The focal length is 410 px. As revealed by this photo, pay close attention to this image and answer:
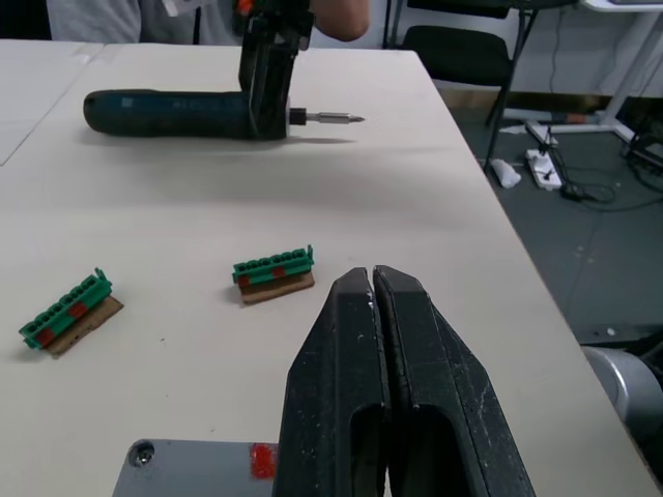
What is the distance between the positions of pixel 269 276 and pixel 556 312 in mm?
165

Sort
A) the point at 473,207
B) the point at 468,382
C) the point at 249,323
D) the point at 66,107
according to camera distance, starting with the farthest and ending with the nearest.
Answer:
the point at 66,107
the point at 473,207
the point at 249,323
the point at 468,382

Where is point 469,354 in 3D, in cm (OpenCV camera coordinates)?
(2.3, 1.8, 6.8)

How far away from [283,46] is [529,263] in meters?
0.223

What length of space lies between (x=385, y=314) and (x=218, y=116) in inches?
11.83

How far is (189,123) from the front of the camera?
1.100 ft

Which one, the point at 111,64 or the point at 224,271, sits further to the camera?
the point at 111,64

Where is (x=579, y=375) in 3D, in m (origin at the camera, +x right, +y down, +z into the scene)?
(0.125, 0.065, 0.202)

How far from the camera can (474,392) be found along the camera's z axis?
0.062 m

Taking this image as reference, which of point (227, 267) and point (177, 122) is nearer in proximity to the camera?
point (227, 267)

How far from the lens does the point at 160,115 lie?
332 mm

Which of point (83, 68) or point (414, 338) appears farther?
point (83, 68)

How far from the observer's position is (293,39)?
28.3cm

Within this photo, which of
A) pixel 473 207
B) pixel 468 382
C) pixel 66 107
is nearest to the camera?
pixel 468 382

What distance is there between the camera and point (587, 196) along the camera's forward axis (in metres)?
1.339

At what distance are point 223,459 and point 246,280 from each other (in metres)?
0.115

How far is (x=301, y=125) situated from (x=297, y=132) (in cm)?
1.2

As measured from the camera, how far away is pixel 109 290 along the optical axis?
221 mm

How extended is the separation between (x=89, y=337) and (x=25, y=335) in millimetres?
28

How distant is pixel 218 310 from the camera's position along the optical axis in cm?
22.6

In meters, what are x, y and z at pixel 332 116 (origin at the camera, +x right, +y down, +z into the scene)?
(0.000, -0.118, 0.367)

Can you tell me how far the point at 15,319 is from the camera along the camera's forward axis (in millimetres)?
221

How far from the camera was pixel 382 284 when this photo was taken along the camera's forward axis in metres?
0.082
